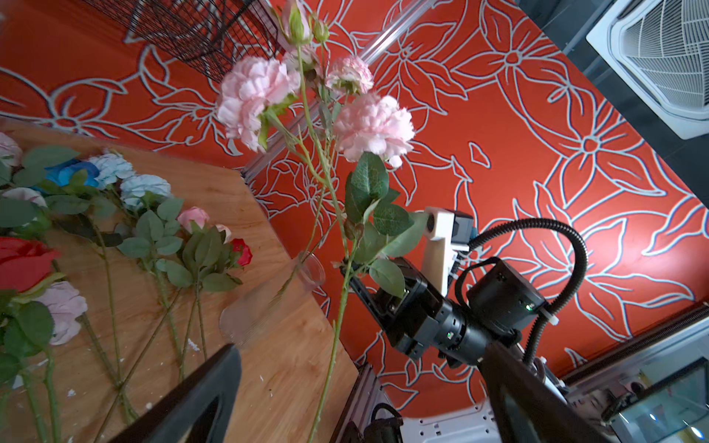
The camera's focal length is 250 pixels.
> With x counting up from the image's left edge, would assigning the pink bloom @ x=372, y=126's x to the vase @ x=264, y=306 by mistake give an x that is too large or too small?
Too large
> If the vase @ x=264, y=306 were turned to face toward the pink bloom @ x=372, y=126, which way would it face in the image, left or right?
Right
